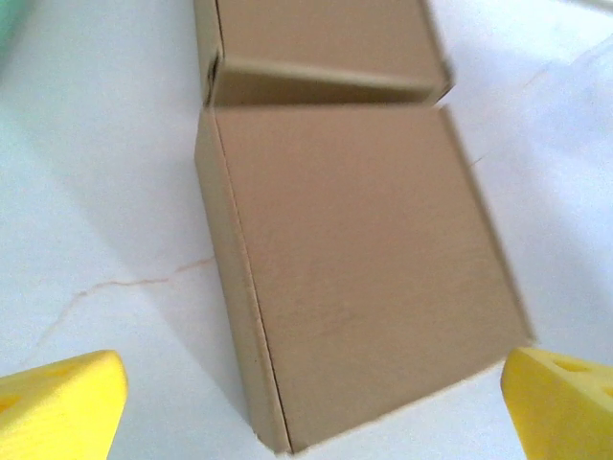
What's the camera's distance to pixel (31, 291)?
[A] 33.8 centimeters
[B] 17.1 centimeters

B

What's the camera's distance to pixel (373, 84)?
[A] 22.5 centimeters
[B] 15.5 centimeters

A

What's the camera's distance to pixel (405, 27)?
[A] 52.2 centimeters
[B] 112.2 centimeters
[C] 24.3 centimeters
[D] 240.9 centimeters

C

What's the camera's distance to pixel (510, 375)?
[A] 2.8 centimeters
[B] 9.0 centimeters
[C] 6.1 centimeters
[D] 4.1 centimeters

B

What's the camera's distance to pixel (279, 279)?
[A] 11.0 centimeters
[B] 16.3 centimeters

B

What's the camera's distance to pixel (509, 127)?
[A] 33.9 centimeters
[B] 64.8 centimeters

A

